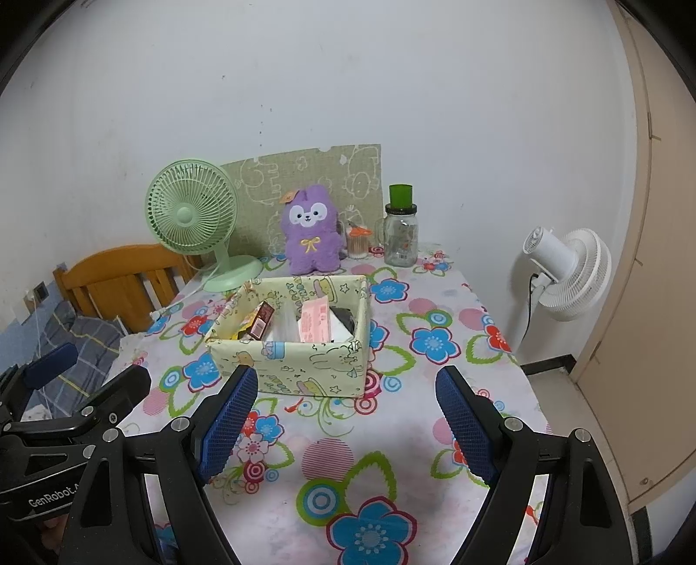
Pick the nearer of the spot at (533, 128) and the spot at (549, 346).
The spot at (533, 128) is nearer the lens.

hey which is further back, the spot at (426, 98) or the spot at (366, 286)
It's the spot at (426, 98).

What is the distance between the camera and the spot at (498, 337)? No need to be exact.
Looks like 391 millimetres.

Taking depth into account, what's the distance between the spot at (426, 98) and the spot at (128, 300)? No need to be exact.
Straight line: 1199 millimetres.

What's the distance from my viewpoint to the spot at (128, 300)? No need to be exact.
791 millimetres, roughly.

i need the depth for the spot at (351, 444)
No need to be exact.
Roughly 272 millimetres from the viewpoint.

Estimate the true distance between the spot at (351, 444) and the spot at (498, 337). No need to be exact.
Roughly 292 millimetres in a straight line.

